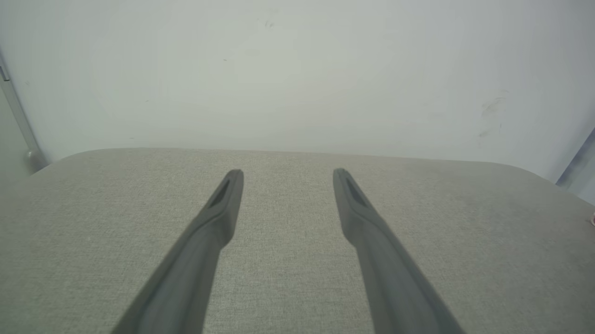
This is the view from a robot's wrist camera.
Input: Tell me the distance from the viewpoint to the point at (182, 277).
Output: about 2.4 in
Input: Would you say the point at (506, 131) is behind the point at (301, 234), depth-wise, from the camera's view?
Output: yep
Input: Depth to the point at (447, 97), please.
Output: about 27.3 in
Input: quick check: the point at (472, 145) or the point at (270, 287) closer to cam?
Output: the point at (270, 287)
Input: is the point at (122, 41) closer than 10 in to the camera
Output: nope
